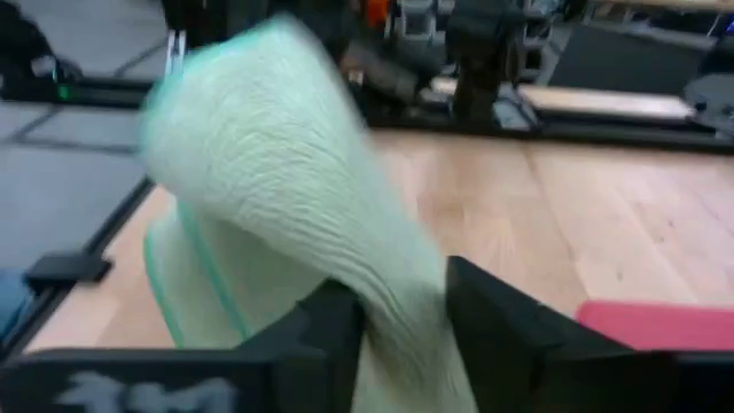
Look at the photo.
### Am I right that the surface at (232, 110) is closer to the camera than the surface at (560, 98), or not?
Yes

### Can you tell me whether the surface at (264, 160) or the surface at (586, 154) is closer to the camera?
The surface at (264, 160)

### How much greater is the camera distance to the surface at (283, 273) than to the surface at (477, 291)? I need it in cm.
3.5 centimetres

### what depth is the surface at (398, 367) at
I need it in cm.
9.8 centimetres

### Quick check: how far is the surface at (398, 367) from the surface at (586, 154)? I need it in cm.
48.6 centimetres

